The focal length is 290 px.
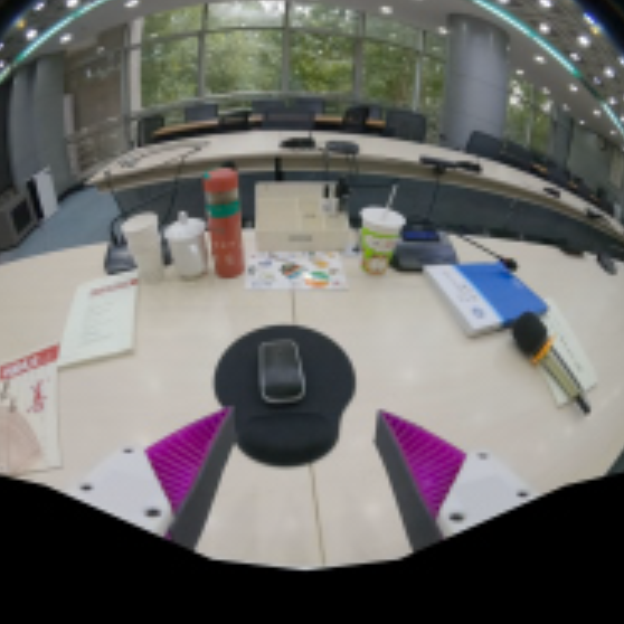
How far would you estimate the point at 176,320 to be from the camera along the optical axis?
50.9cm

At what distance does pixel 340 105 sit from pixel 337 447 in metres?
5.380

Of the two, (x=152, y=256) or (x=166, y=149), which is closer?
(x=152, y=256)

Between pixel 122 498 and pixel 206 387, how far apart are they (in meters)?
0.364

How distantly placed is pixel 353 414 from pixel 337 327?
0.172 m

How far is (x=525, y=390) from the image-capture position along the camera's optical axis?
419mm

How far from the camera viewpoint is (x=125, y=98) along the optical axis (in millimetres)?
3098

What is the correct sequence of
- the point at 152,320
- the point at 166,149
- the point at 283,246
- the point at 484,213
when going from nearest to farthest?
1. the point at 152,320
2. the point at 283,246
3. the point at 166,149
4. the point at 484,213

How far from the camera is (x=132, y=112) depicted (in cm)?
352.2

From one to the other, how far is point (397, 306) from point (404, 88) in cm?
551.7

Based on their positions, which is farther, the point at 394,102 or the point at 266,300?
the point at 394,102

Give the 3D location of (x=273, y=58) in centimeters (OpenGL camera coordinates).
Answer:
(-60.9, 416.6, -341.9)

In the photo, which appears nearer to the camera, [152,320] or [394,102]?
[152,320]

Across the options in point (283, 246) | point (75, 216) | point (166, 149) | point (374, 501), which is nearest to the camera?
point (374, 501)

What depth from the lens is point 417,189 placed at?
6.707 ft

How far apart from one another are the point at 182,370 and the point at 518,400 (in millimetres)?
574

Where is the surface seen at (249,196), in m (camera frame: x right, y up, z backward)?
(-0.470, 0.879, -2.082)

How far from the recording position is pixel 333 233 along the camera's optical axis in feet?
2.229

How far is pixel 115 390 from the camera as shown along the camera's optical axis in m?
0.383

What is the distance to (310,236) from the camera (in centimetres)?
67.7

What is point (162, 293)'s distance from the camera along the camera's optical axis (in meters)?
0.562

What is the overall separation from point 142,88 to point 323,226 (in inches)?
212.69

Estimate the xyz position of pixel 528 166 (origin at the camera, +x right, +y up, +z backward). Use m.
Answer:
(3.175, 2.086, -2.946)
